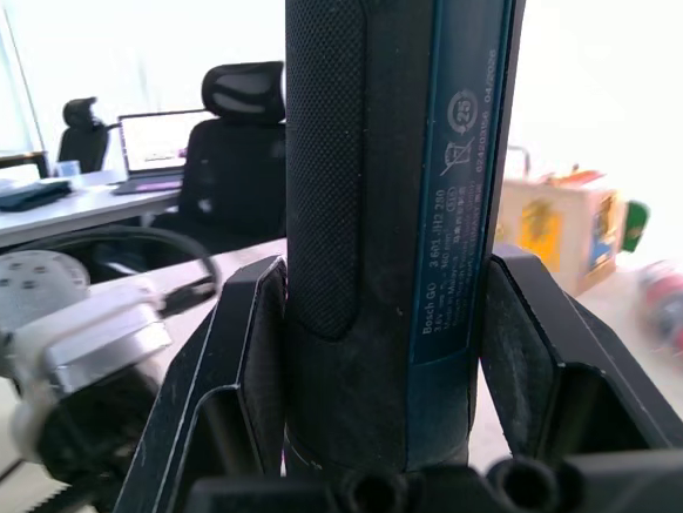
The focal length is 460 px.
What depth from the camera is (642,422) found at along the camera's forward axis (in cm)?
5.6

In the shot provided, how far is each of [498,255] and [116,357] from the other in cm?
15.4

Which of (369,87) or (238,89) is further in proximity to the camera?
(238,89)

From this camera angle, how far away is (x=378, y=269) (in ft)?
0.236

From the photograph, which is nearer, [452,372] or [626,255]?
[452,372]

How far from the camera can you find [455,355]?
0.263 ft

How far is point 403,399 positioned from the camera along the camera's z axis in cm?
7.9

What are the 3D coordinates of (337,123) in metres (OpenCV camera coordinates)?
(-0.001, -0.020, 0.068)

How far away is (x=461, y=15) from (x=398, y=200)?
26mm

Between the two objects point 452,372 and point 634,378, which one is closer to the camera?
point 634,378

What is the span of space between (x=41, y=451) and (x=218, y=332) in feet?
0.582

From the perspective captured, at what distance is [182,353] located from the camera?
0.219 ft

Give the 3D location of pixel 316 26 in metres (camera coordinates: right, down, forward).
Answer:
(-0.004, -0.034, 0.066)

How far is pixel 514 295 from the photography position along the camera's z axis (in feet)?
0.235

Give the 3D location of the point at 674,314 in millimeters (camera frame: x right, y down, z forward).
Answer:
(286, 49, 394)

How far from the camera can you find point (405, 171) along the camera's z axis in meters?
0.067

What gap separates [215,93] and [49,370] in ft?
3.321

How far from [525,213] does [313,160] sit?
49.5 centimetres

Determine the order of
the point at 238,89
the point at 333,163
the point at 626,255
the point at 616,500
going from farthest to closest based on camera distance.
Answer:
the point at 238,89, the point at 626,255, the point at 333,163, the point at 616,500

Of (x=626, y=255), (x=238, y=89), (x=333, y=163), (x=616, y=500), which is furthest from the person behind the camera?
(x=238, y=89)

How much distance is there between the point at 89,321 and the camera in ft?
0.605

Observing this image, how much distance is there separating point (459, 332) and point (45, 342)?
171mm

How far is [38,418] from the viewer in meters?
0.183
